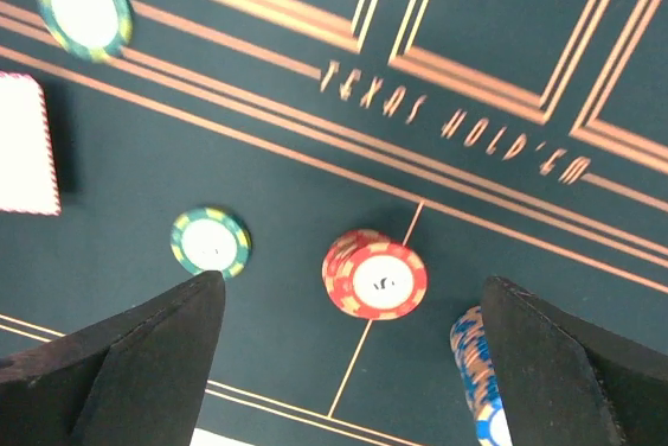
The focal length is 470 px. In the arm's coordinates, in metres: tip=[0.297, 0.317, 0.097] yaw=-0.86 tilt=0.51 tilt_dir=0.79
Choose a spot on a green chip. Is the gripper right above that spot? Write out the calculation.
Green chip: pixel (84, 8)
Going straight down, the gripper lands at: (363, 199)
Gap right in the image ≈ -0.122 m
Gap up in the image ≈ 0.087 m
Image right, in the arm's axes = (cos(yaw), sin(yaw)) = (cos(-0.86), sin(-0.86)) = (0.652, -0.758)
Image up, in the arm's axes = (-sin(yaw), cos(yaw)) = (0.758, 0.652)
Move = gap right * image right + gap up * image up = -0.122 * (0.652, -0.758) + 0.087 * (0.758, 0.652) = (-0.014, 0.149) m
New position = tip + move = (0.297, 0.317) + (-0.014, 0.149) = (0.283, 0.466) m
Length of the move = sqrt((-0.014)^2 + 0.149^2) = 0.150 m
Lined up (within 0.02 m)? 0.150 >= 0.02, so no
